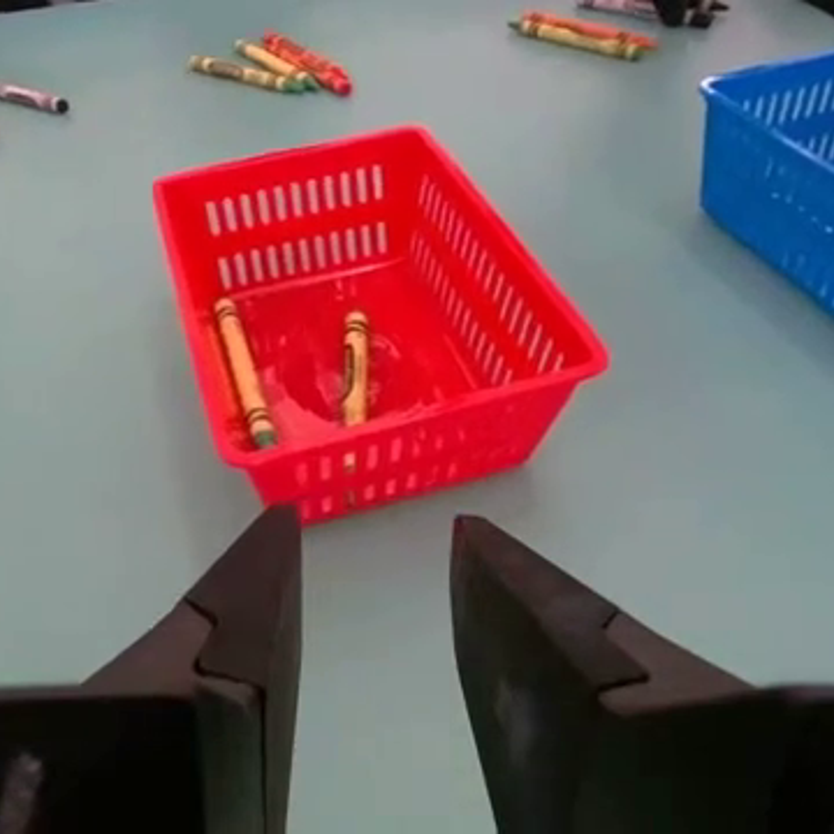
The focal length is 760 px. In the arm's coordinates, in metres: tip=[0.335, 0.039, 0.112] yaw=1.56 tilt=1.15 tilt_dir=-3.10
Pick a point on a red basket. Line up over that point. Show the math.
Red basket: at (369, 302)
Where the gripper would land: (404, 812)
Offset right in the picture ≈ 0.002 m
Offset up in the picture ≈ 0.199 m
Picture right, in the arm's axes = (cos(yaw), sin(yaw)) = (cos(1.56), sin(1.56)) = (0.011, 1.000)
Picture up, in the arm's axes = (-sin(yaw), cos(yaw)) = (-1.000, 0.011)
Move = offset right × picture right + offset up × picture up = 0.002 × (0.011, 1.000) + 0.199 × (-1.000, 0.011) = (-0.199, 0.004) m
Goal = tip + move = (0.335, 0.039) + (-0.199, 0.004) = (0.136, 0.043) m
Distance to move = √((-0.199)² + 0.004²) = 0.199 m
Lined up before moving (within 0.02 m)? 0.199 ≥ 0.02, so no
